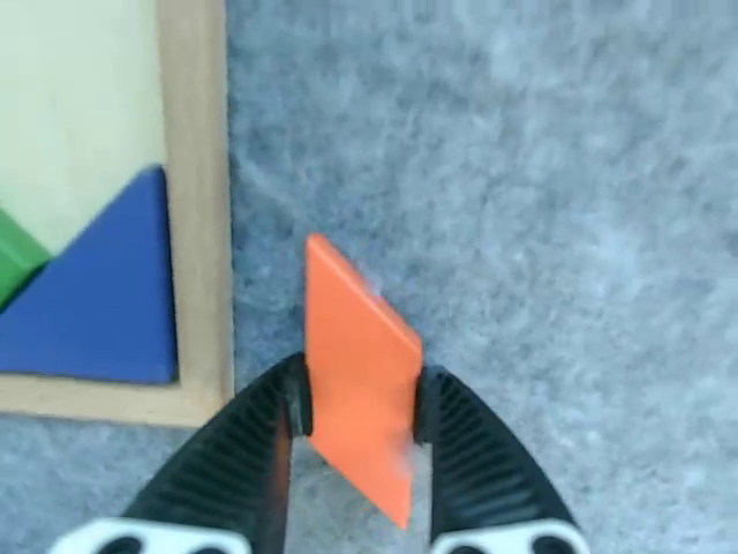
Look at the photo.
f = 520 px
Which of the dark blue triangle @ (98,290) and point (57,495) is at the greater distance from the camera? point (57,495)
